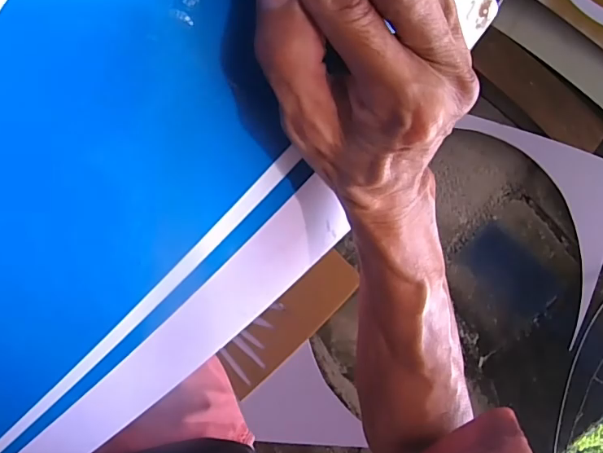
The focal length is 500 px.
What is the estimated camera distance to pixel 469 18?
0.269 meters

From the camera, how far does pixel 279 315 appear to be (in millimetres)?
1055

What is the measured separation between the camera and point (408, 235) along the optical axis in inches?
10.00

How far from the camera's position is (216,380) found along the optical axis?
53.1 cm

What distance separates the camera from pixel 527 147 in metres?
0.905

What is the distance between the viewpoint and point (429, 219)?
0.265 metres

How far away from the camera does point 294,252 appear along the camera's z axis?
0.317 metres
